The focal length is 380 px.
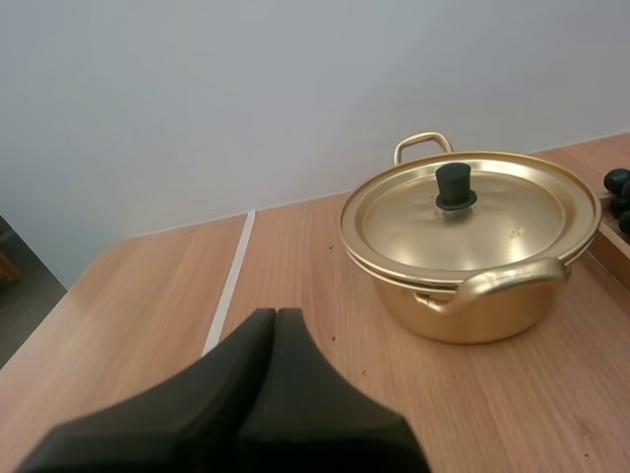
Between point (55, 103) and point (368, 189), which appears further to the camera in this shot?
point (55, 103)

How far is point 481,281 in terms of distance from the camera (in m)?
0.18

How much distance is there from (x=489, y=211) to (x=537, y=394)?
0.372ft

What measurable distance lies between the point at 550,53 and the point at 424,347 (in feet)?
1.14

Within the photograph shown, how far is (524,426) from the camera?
0.678 ft

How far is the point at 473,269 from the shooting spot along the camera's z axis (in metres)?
0.21

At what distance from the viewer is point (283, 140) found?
45.7 centimetres

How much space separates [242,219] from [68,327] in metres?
0.23

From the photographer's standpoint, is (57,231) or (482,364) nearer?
(482,364)

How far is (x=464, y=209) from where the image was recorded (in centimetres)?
25.7

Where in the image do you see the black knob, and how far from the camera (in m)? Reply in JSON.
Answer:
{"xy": [453, 186], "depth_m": 0.253}

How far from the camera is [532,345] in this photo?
24.8 cm

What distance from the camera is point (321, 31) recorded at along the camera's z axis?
15.42 inches

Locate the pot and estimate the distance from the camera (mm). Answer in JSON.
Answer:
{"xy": [463, 297], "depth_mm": 196}

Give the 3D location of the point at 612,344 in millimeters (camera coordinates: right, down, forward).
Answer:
(180, 68, 235)

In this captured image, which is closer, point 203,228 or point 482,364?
point 482,364

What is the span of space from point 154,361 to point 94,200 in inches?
11.28

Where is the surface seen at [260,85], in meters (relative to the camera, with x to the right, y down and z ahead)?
(-0.068, -0.166, 0.422)

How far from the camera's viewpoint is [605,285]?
0.895 feet
